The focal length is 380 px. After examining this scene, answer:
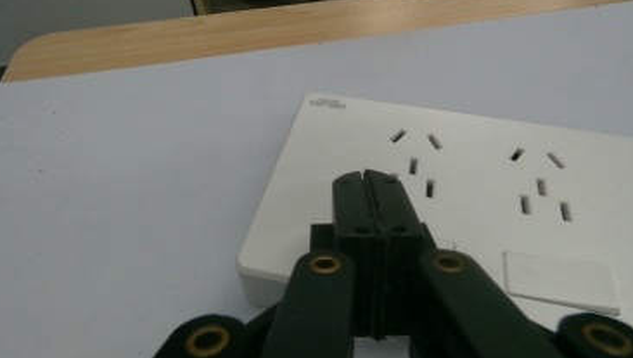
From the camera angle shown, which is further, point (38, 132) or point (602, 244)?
point (38, 132)

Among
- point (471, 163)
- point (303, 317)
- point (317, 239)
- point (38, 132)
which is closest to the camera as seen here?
point (303, 317)

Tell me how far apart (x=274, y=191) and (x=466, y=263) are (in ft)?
0.239

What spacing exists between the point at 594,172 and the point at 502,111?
6.8 cm

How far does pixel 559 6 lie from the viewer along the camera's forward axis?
12.12 inches

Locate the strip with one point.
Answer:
[493, 201]

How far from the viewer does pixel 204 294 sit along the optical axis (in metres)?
0.130

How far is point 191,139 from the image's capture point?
0.180 m

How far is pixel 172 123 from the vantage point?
0.187 m

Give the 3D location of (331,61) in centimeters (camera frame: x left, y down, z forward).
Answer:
(-0.9, -6.9, 22.1)

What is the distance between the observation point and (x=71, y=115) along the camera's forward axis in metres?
0.192

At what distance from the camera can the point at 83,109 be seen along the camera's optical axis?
195mm

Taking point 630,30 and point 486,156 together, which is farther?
point 630,30

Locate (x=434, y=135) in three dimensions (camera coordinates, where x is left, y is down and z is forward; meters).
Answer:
(-0.046, -0.017, 0.144)

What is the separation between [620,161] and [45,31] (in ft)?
4.701

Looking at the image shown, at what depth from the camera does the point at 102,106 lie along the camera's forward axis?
197 millimetres

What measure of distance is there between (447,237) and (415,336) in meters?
0.046

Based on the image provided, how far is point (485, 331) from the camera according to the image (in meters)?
0.054
